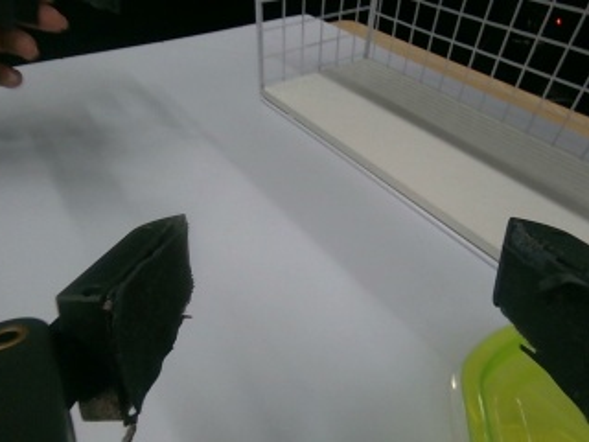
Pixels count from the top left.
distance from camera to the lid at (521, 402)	7.8 inches
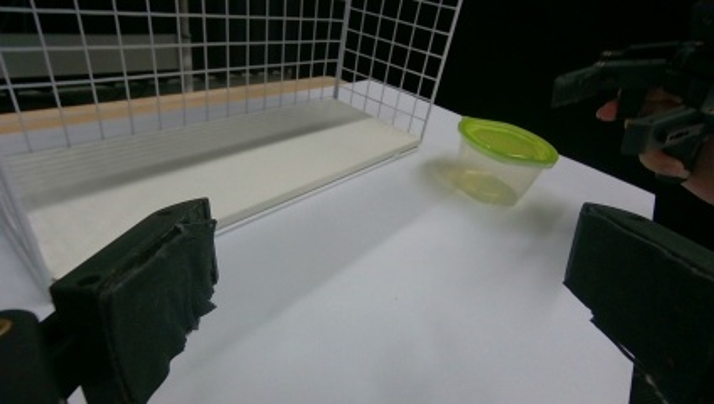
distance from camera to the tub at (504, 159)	13.6 inches
